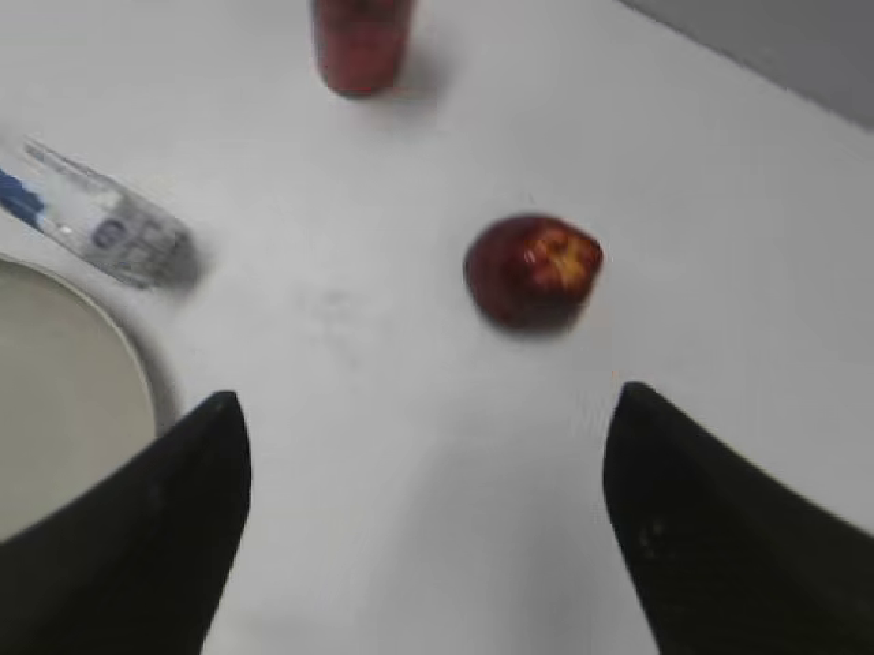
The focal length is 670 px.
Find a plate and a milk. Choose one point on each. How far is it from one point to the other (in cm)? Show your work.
Plate: pixel (41, 396), depth ≈ 37.6 cm
Milk: pixel (103, 225), depth ≈ 30.4 cm
Offset across the image ≈ 11.1 cm
Depth offset = 37.6 − 30.4 = 7.2 cm
Total distance = √(offset across the image² + depth offset²) = √(11.1² + 7.2²) = 13.2 cm
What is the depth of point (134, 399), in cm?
37.2
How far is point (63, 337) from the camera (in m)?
0.378
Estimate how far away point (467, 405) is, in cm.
39.6
